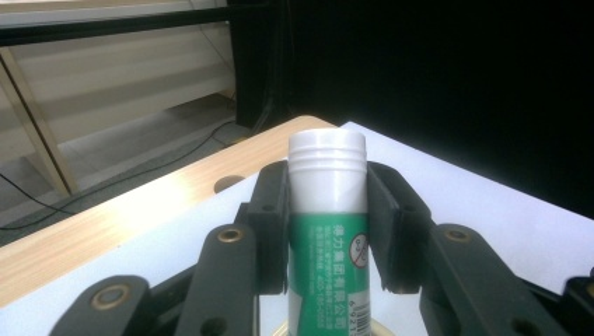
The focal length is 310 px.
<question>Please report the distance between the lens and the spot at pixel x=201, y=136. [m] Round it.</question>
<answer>I'd estimate 1.7m.</answer>
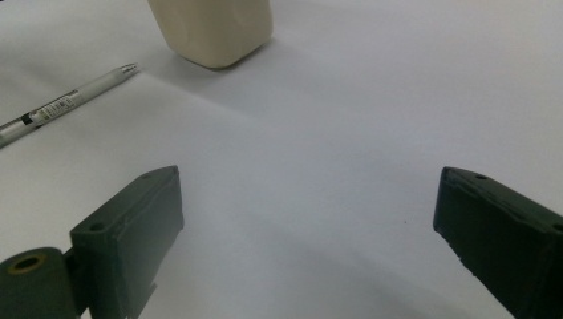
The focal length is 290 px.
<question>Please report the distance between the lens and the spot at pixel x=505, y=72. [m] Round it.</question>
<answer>I'd estimate 0.2m.</answer>
